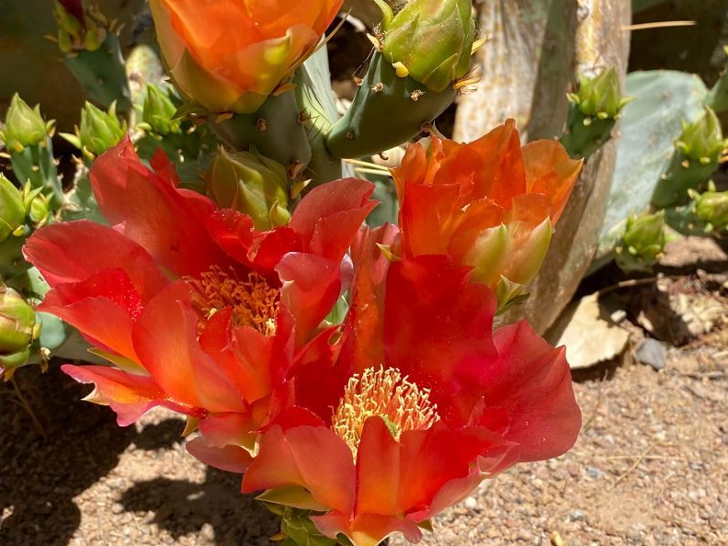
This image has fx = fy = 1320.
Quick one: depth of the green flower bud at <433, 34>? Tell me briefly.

Roughly 33.6 cm from the viewpoint.

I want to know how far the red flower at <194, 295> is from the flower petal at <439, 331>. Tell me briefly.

roughly 6.5 cm

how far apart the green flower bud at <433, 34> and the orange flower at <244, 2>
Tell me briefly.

Around 5.5 cm, point to point.

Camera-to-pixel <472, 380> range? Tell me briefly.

Roughly 33.4 cm from the viewpoint.

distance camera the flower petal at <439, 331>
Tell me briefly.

The flower petal at <439, 331> sits about 33.3 cm away.

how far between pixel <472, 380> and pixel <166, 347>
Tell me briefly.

Around 8.0 cm, point to point.

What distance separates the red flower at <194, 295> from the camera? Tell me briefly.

34.3 cm.

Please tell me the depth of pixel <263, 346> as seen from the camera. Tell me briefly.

Estimated at 30.1 cm.

